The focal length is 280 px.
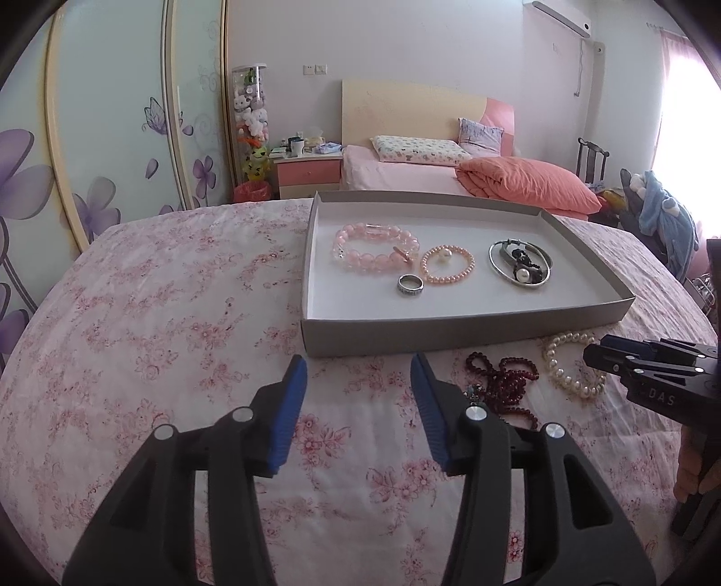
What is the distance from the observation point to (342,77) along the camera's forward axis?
62.45 inches

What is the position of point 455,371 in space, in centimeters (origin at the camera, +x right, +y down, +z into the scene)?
(6.2, 5.0, 16.7)

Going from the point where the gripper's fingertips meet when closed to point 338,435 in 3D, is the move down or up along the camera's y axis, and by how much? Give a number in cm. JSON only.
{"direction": "down", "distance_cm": 4.1}

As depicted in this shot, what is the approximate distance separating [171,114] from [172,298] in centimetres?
134.8

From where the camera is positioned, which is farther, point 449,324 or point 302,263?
point 302,263

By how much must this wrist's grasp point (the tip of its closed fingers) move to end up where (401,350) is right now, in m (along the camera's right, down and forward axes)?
(0.027, 0.001, 0.042)

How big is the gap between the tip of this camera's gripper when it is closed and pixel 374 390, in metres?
0.036

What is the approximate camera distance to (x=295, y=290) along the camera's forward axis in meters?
0.222

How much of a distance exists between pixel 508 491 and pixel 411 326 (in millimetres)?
116

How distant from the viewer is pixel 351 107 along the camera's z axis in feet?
5.547

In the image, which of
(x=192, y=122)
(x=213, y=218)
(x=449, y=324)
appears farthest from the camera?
(x=192, y=122)

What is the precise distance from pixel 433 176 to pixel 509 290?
54.41 inches

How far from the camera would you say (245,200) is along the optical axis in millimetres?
1673

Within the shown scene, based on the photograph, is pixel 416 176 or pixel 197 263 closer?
pixel 197 263

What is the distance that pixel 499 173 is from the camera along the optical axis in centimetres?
102.3

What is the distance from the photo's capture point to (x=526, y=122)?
185.3 centimetres

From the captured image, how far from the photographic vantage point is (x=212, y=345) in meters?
0.175

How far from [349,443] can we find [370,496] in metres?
0.031

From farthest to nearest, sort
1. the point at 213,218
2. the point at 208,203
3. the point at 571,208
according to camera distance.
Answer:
the point at 208,203, the point at 571,208, the point at 213,218

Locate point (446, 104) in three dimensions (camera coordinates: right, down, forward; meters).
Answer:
(0.677, -1.480, 1.712)

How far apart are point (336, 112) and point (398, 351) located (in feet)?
6.992

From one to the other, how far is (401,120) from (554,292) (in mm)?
2040

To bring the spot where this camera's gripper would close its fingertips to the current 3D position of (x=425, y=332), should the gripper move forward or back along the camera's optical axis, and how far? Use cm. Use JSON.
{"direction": "forward", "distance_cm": 3.2}

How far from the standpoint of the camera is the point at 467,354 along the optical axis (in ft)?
0.585

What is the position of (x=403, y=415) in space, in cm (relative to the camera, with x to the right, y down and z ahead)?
(2.5, 6.9, 14.4)

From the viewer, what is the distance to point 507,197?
103.0 centimetres

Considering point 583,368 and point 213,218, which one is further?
point 213,218
